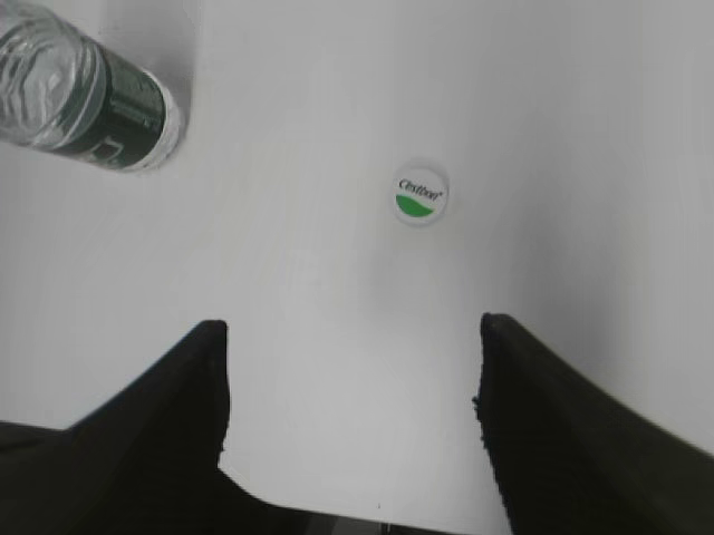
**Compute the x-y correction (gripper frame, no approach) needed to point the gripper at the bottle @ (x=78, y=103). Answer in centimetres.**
10.8 centimetres to the left, 3.4 centimetres up.

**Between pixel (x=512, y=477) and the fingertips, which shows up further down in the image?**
Pixel (x=512, y=477).

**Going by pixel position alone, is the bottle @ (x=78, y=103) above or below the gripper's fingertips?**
Above.

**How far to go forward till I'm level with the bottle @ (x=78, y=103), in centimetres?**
12.9 centimetres.

